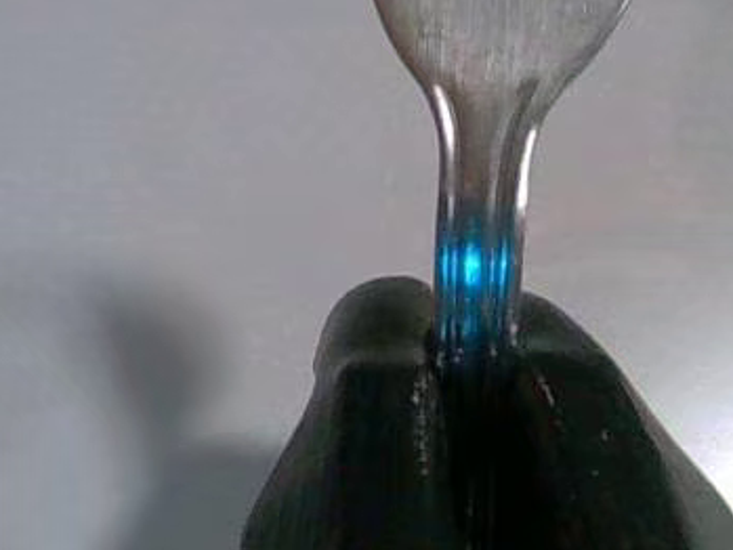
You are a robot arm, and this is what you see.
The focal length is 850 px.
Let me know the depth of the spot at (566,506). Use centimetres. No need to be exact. 6
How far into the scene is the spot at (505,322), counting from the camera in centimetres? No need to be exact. 8
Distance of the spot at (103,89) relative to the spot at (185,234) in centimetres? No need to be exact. 4
